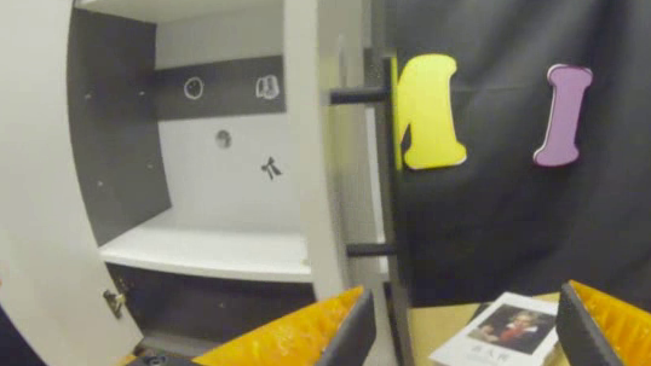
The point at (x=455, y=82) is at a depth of 88.3 centimetres.
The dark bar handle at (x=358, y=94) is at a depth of 19.8 centimetres.
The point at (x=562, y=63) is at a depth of 78.8 centimetres.
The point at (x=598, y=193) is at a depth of 84.3 centimetres.
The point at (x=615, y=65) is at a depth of 75.0 centimetres.
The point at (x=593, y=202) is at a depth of 85.4 centimetres.
